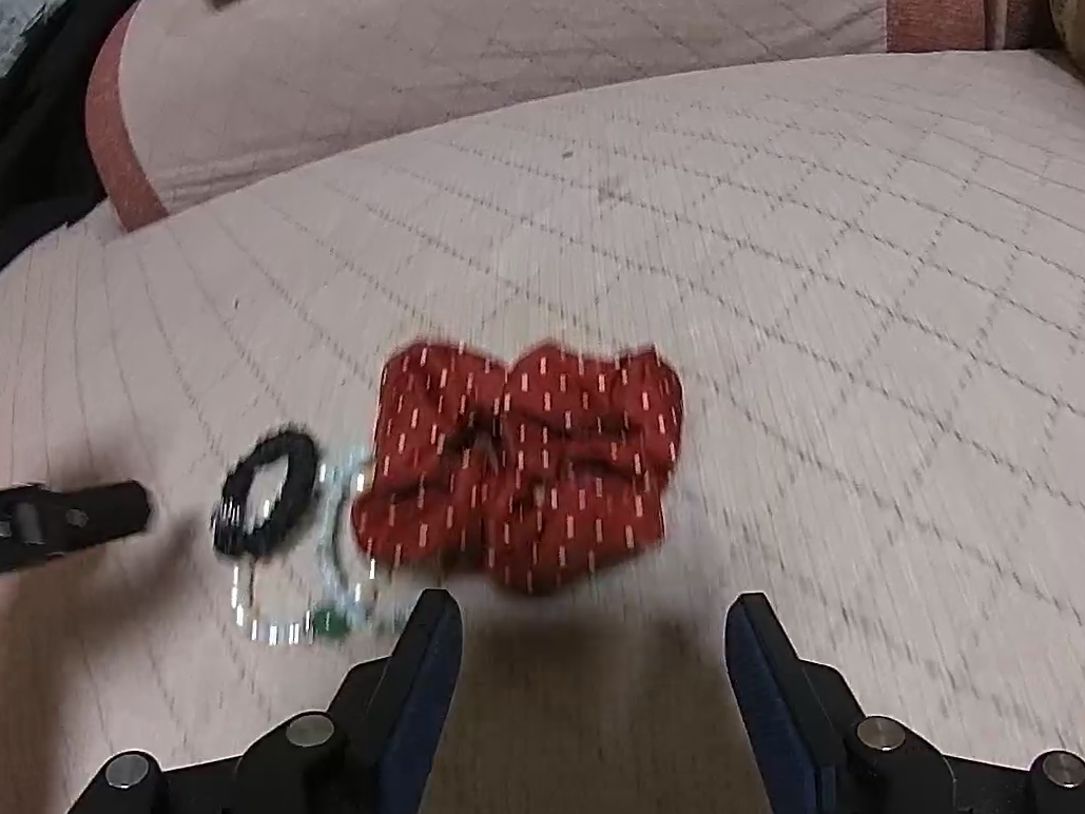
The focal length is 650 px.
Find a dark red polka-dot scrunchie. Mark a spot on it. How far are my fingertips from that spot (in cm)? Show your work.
Where the fingertips would meet: pixel (596, 615), depth ≈ 12.9 cm
Dark red polka-dot scrunchie: pixel (535, 468), depth ≈ 16.8 cm
Ahead = object depth - fingertip depth = 16.8 - 12.9 = 3.9 cm
Right of the fingertips ≈ -1.6 cm
Down from the fingertips ≈ -2.8 cm
Distance = sqrt(ahead^2 + right^2 + down^2) = sqrt(3.9^2 + (-1.6)^2 + (-2.8)^2) = 5.1 cm
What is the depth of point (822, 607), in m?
0.15
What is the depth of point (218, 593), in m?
0.20
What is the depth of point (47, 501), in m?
0.13
